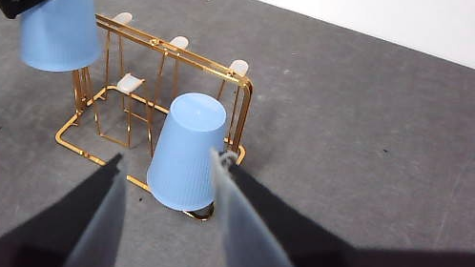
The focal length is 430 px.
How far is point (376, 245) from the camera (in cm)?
48.4
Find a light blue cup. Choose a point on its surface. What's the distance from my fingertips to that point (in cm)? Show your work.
Where the fingertips would meet: at (176, 163), depth ≈ 13.4 cm
Light blue cup: at (179, 176), depth ≈ 42.9 cm
Forward = object depth − fingertip depth = 42.9 − 13.4 = 29.5 cm
Right of the fingertips ≈ 0.3 cm
Down from the fingertips ≈ 7.0 cm
Distance = √(forward² + right² + down²) = √(29.5² + 0.3² + 7.0²) = 30.3 cm
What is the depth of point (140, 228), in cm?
47.6
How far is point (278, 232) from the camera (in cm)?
8.6
